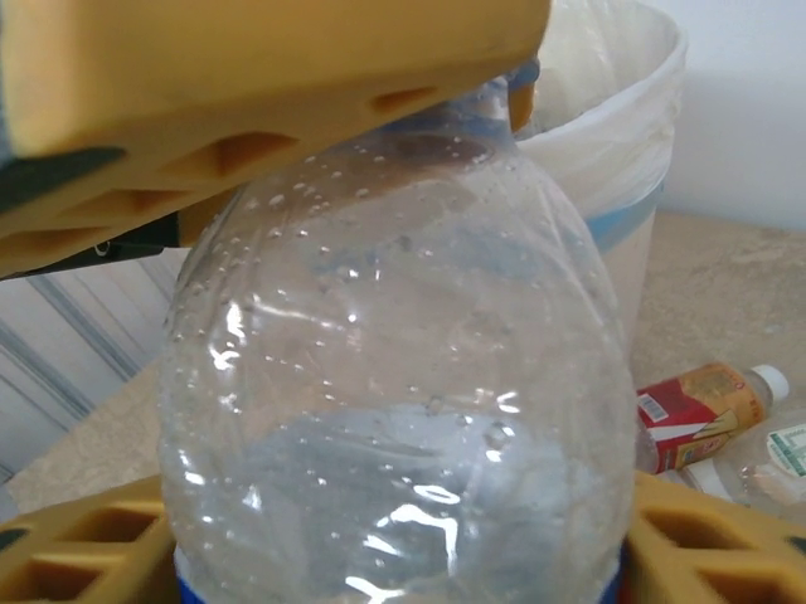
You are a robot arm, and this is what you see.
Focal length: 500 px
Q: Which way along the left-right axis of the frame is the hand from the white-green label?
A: Left
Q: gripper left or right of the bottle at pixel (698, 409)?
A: Left
